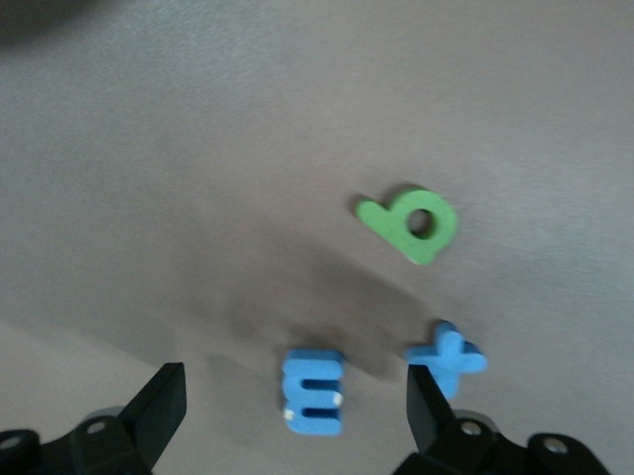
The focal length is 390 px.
How far should the hand move laterally to line up with the blue t-shaped letter located at [448, 355]? A rough figure will do.

right 6cm

In the wrist cam view, is the blue t-shaped letter located at [448, 355] up or down from where the gripper points, and by how much? A rough figure will do.

up 2cm

